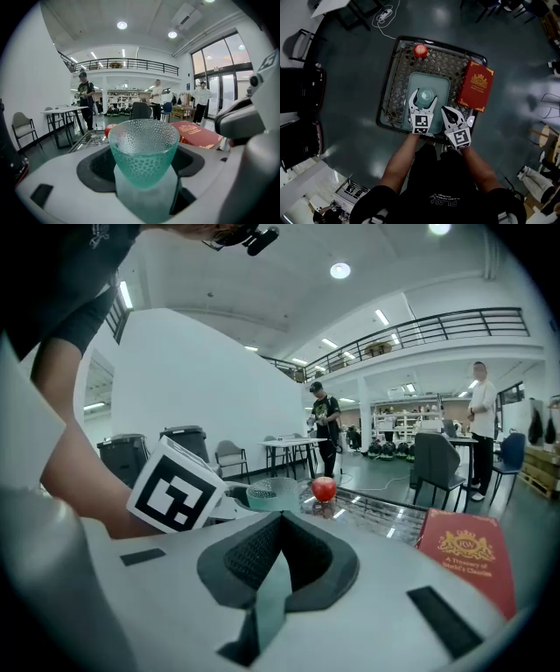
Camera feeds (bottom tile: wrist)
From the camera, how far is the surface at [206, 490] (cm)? 10.2 centimetres
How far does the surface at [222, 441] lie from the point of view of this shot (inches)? 88.7 inches
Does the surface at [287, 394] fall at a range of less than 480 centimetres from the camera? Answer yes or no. yes
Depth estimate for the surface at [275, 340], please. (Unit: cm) 577.1 centimetres
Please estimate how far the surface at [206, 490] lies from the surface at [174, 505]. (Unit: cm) 3.0 centimetres
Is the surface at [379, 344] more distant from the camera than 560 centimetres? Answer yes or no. no
